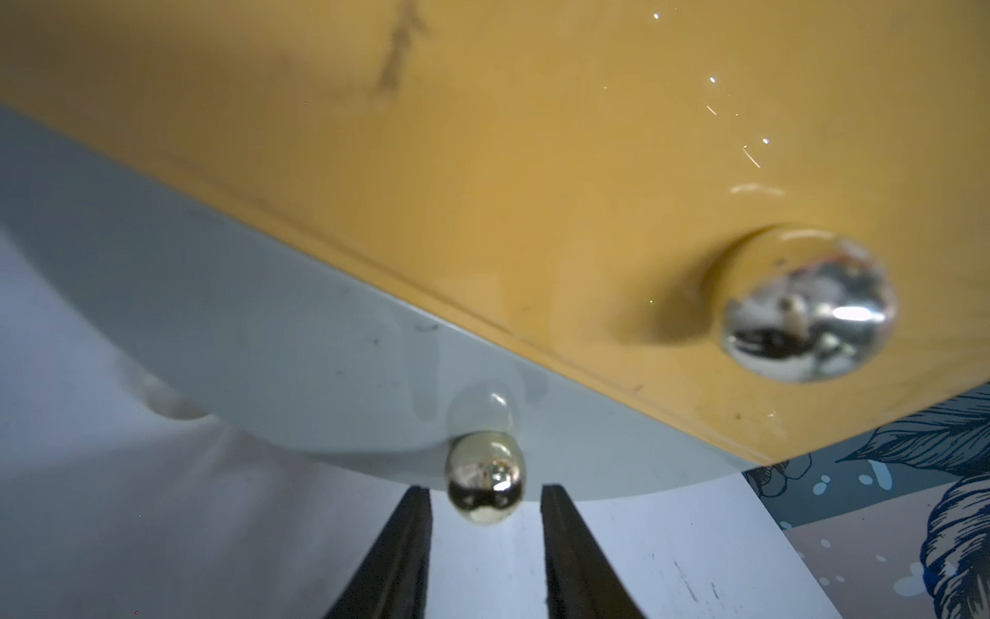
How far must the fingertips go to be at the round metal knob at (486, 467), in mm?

14

